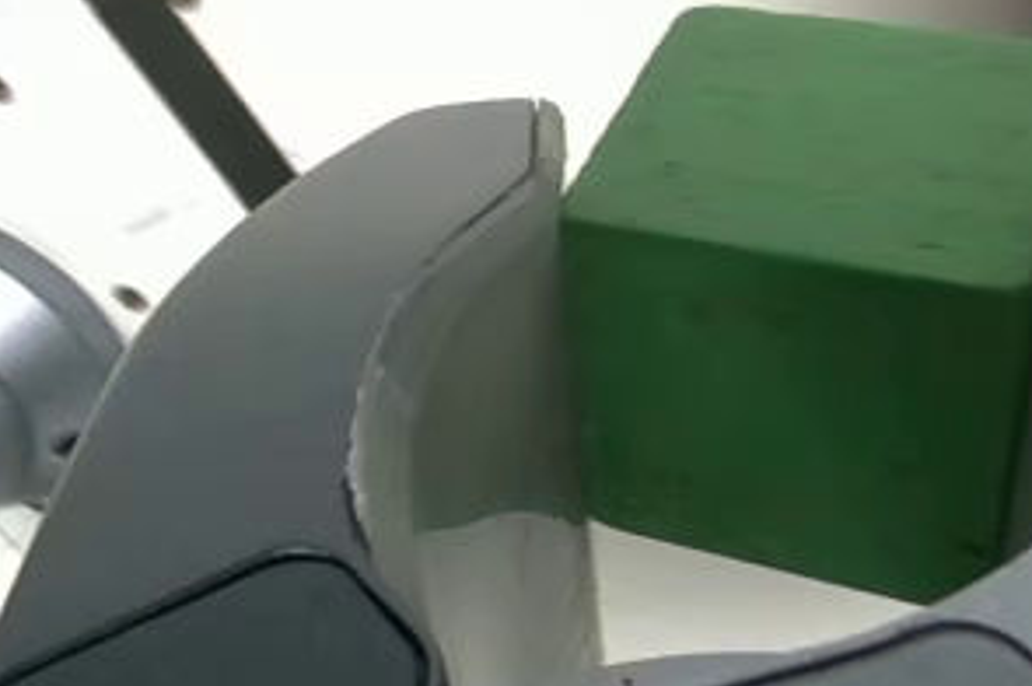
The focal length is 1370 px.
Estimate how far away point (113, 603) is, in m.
0.074
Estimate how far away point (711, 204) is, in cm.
11.1
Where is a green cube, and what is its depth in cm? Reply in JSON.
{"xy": [809, 204], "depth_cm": 11.0}
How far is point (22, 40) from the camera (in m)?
0.318
